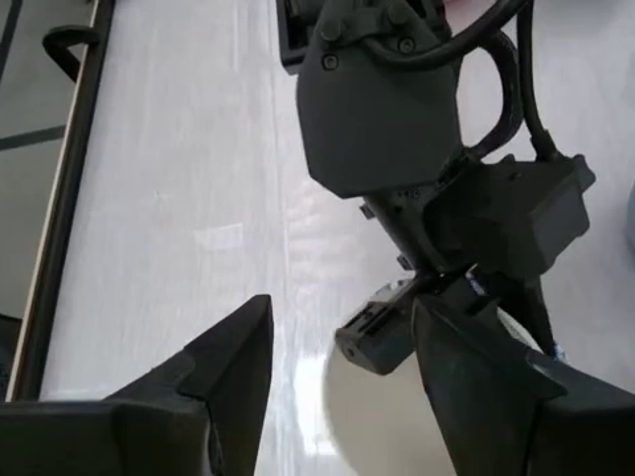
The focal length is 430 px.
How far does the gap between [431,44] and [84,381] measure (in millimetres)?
477

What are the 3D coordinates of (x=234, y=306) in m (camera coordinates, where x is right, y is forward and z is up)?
(-0.090, 0.461, -0.074)

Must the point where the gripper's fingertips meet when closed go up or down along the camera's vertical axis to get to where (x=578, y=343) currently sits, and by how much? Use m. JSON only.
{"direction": "down", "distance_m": 0.072}

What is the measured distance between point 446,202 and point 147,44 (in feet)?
2.023

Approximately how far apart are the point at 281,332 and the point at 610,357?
0.296 m

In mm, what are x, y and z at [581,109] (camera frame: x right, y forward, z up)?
(288, 474, 141)

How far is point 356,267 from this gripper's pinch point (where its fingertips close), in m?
0.345

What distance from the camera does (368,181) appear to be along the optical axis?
0.558 ft

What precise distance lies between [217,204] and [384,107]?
38.5 cm

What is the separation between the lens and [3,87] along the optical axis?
198.1 centimetres

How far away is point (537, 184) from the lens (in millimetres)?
181

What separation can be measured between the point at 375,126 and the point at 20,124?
2215 mm

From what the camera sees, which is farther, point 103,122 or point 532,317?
point 103,122

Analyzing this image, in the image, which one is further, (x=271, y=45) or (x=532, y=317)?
(x=271, y=45)

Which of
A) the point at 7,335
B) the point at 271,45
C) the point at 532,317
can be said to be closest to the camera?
the point at 532,317

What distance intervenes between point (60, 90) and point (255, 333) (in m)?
2.263

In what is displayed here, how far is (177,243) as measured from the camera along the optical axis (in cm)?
50.4

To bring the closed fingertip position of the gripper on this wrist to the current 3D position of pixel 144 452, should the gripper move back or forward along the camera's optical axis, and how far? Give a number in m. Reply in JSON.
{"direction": "back", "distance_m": 0.069}

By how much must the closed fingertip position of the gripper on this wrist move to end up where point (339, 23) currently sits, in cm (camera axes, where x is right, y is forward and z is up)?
(0.1, 3.8, 9.4)

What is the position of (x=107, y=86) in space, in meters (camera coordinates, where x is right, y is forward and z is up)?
(-0.315, 0.629, 0.227)

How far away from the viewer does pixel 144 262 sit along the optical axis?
0.503 m

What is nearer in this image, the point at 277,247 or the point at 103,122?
the point at 277,247

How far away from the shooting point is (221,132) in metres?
0.555

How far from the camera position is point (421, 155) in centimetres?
16.5

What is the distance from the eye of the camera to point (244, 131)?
0.550m

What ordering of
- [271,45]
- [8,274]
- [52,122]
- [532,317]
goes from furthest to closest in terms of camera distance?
[52,122] > [8,274] > [271,45] > [532,317]

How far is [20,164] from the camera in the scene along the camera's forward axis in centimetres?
175.7
